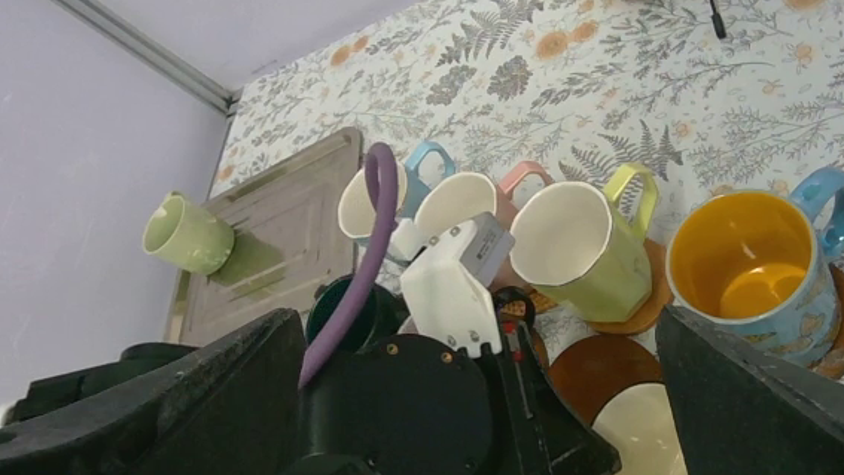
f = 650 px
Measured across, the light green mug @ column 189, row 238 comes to 3.2 inches.
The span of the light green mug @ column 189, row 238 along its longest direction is 4.7 inches.
